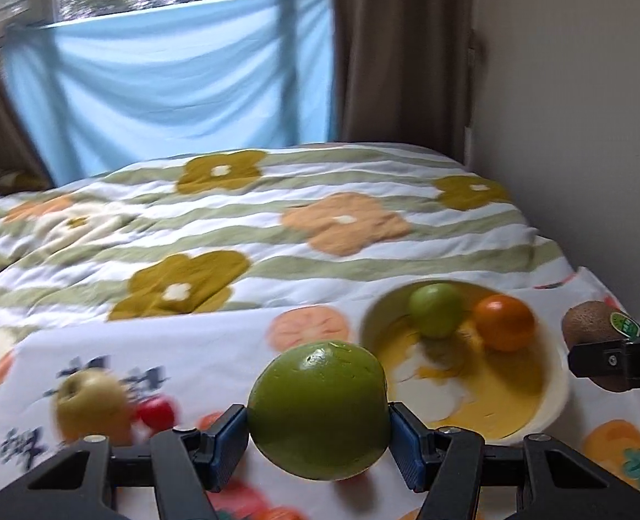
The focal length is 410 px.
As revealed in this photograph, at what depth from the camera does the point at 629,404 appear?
30.7 centimetres

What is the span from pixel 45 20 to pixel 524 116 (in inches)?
69.83

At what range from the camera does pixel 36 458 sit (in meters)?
0.27

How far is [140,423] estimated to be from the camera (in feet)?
0.99

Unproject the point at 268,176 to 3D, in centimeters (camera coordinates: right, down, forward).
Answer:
(-14.7, -24.0, 116.0)

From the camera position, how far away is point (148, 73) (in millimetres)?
1382

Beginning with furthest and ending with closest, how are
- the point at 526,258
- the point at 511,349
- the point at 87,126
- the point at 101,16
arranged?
the point at 87,126 > the point at 101,16 > the point at 526,258 > the point at 511,349

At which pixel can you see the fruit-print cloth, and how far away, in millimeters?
[214,345], 386 millimeters

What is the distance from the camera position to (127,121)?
4.779 feet

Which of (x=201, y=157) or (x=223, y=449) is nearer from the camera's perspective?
(x=223, y=449)

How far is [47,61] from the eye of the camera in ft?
4.03

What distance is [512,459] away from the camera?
86 mm

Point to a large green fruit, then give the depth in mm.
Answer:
(319, 408), 120 mm

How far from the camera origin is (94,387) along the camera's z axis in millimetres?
268

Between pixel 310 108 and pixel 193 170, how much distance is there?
0.62 meters

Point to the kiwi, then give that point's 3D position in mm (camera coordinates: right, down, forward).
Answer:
(595, 326), at (147, 30, 182)

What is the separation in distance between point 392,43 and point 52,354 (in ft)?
4.61

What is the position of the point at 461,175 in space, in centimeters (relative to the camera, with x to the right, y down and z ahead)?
(42.7, -26.6, 118.7)

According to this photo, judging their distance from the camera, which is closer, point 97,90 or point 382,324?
point 382,324

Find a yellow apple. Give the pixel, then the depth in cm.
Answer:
(91, 404), 25.8 cm

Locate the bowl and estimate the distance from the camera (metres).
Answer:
(553, 384), 0.310 metres

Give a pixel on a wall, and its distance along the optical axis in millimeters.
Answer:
[627, 103], 719 millimeters

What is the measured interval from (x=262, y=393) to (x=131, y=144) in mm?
1646
